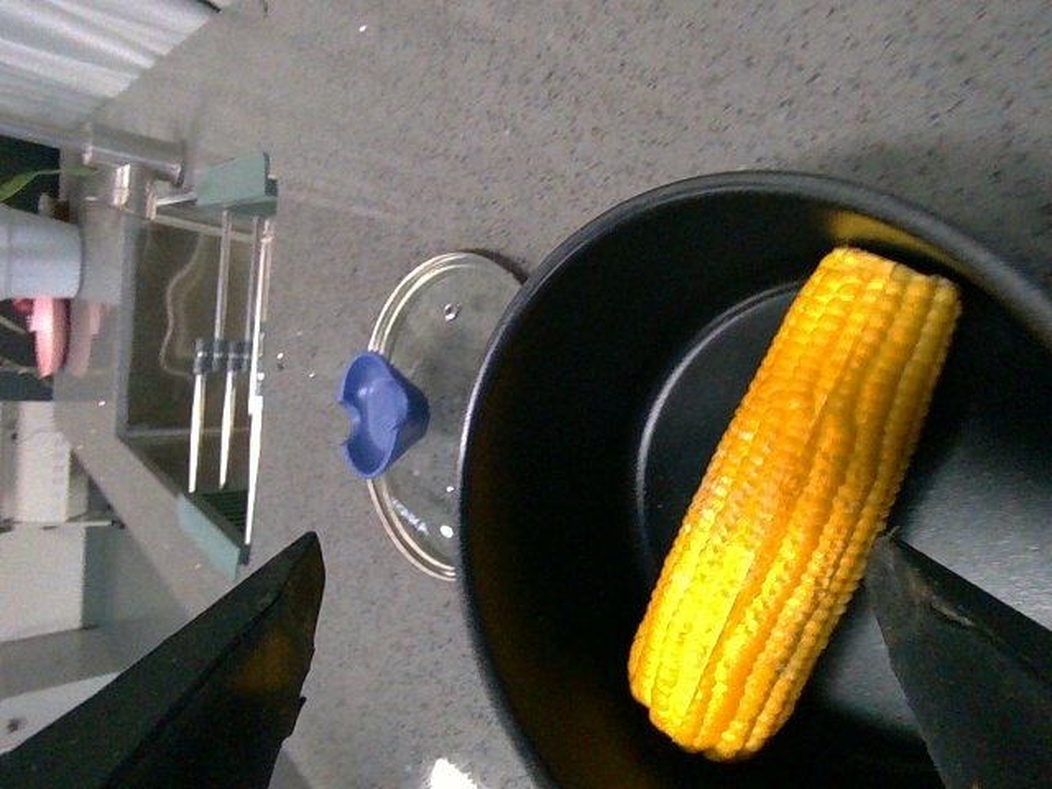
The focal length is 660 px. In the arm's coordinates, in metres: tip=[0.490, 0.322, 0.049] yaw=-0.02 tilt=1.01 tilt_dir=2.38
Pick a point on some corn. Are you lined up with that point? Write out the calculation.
Corn: at (789, 495)
Spot straight below the gripper: (860, 515)
Offset right in the picture ≈ -0.014 m
Offset up in the picture ≈ 0.005 m
Picture right, in the arm's axes = (cos(yaw), sin(yaw)) = (cos(-0.02), sin(-0.02)) = (1.000, -0.020)
Picture up, in the arm's axes = (-sin(yaw), cos(yaw)) = (0.020, 1.000)
Move = offset right · picture right + offset up · picture up = -0.014 · (1.000, -0.020) + 0.005 · (0.020, 1.000) = (-0.014, 0.005) m
Target = tip + move = (0.490, 0.322) + (-0.014, 0.005) = (0.476, 0.327) m
Distance to move = √((-0.014)² + 0.005²) = 0.015 m
Lined up (within 0.02 m)? 0.015 < 0.02, so yes
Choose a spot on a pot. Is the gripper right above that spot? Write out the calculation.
Pot: at (526, 495)
Spot straight below the gripper: (860, 515)
Offset right in the picture ≈ -0.104 m
Offset up in the picture ≈ 0.001 m
Picture right, in the arm's axes = (cos(yaw), sin(yaw)) = (cos(-0.02), sin(-0.02)) = (1.000, -0.020)
Picture up, in the arm's axes = (-sin(yaw), cos(yaw)) = (0.020, 1.000)
Move = offset right · picture right + offset up · picture up = -0.104 · (1.000, -0.020) + 0.001 · (0.020, 1.000) = (-0.104, 0.003) m
Target = tip + move = (0.490, 0.322) + (-0.104, 0.003) = (0.386, 0.325) m
Distance to move = √((-0.104)² + 0.003²) = 0.104 m
Lined up (within 0.02 m)? 0.104 ≥ 0.02, so no
